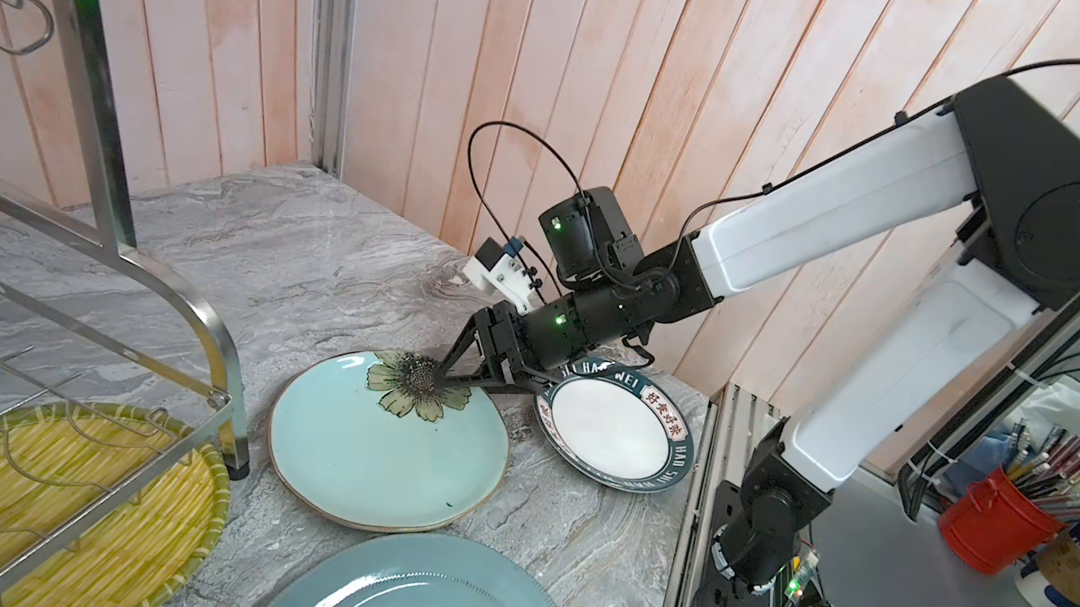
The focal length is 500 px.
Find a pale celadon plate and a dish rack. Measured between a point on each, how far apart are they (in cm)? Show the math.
Pale celadon plate: at (392, 474), depth ≈ 43.9 cm
Dish rack: at (94, 240), depth ≈ 29.7 cm
Difference in the image plane ≈ 19.6 cm
Depth difference = 43.9 - 29.7 = 14.2 cm
Total distance = √(difference in the image plane² + depth difference²) = √(19.6² + 14.2²) = 24.2 cm
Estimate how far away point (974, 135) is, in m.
0.281
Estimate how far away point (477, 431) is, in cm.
51.1
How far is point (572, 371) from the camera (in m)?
0.630
